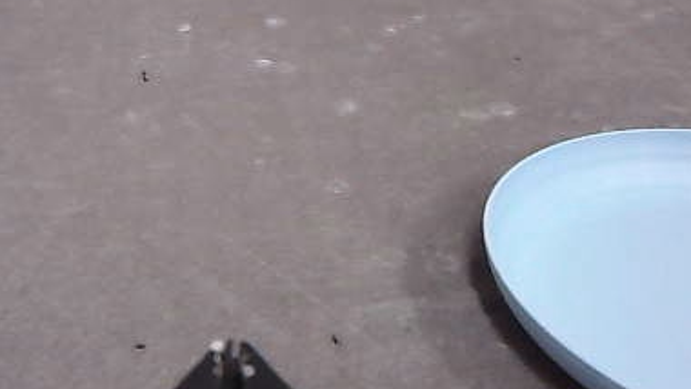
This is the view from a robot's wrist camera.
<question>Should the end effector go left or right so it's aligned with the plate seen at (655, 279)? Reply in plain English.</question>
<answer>To line up with the plate seen at (655, 279), the gripper must shift right.</answer>
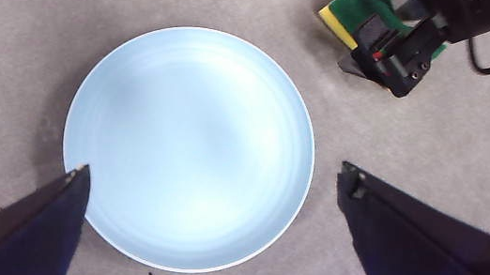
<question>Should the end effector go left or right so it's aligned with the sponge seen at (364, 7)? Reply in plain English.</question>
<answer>To line up with the sponge seen at (364, 7), the gripper must shift right.</answer>
